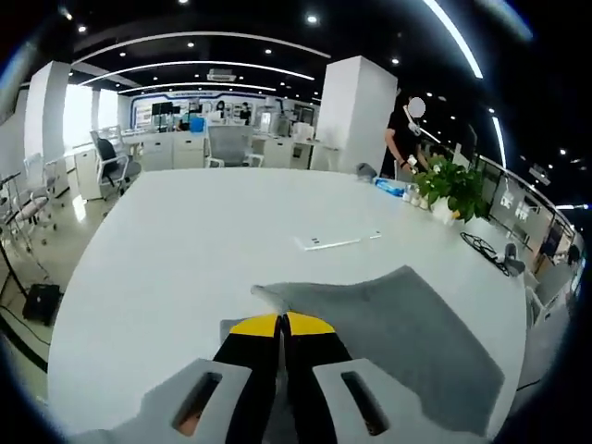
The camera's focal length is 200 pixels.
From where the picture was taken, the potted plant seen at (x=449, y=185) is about 605 millimeters away.
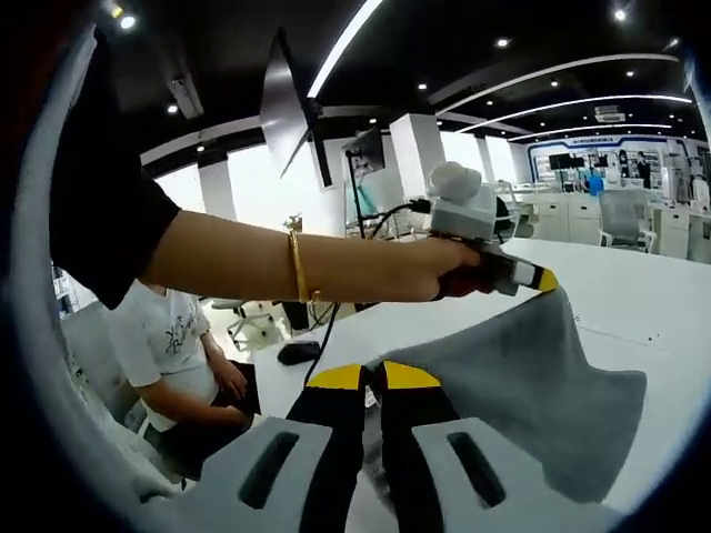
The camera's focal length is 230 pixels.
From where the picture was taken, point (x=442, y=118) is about 4545 millimeters away.
